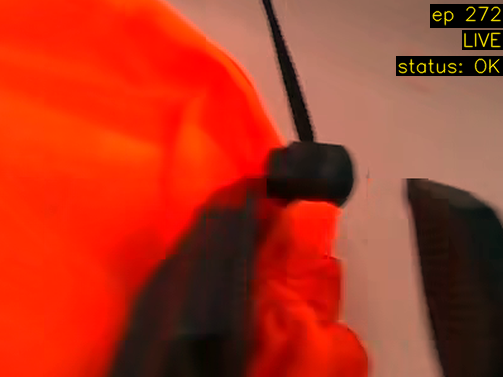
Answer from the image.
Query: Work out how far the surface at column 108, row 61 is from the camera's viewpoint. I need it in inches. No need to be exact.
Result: approximately 5 in
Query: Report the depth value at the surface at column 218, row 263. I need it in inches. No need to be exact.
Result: approximately 3 in
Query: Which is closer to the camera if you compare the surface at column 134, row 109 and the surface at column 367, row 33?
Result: the surface at column 134, row 109
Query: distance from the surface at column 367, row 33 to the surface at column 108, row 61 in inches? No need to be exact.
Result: approximately 4 in
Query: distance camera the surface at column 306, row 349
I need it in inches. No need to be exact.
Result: approximately 3 in
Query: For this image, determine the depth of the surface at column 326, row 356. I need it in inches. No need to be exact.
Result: approximately 3 in
